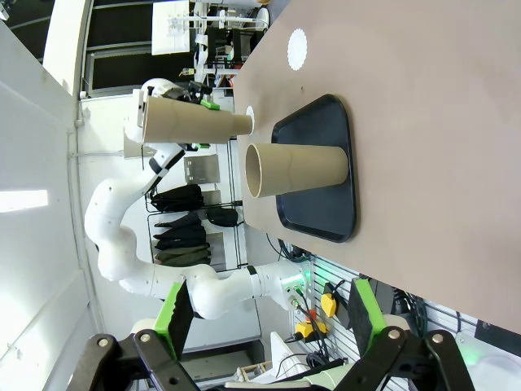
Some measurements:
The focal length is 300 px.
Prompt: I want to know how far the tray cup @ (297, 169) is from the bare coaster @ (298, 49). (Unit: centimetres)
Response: 32.8 centimetres

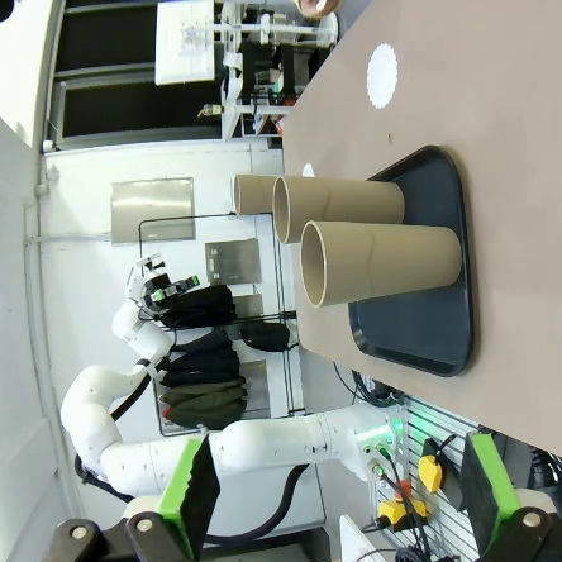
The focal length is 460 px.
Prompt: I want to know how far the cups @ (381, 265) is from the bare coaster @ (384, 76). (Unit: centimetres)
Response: 32.7 centimetres

